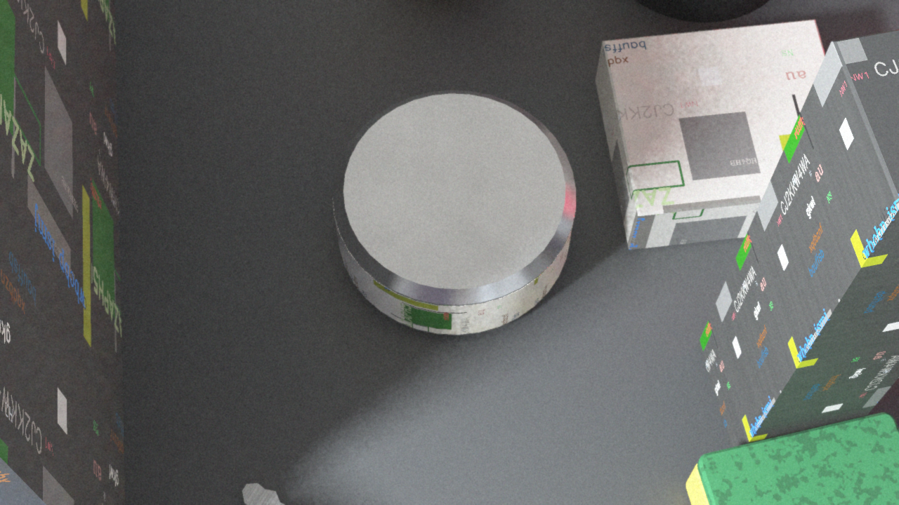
From where this photo was taken, how far away is the box at 701,125?
approx. 49.6 centimeters
Find out if the can at 454,211 is farther than 100 centimeters from the camera
(yes/no)
no
camera to the spot at 744,286 distance pls
approx. 42.3 centimeters
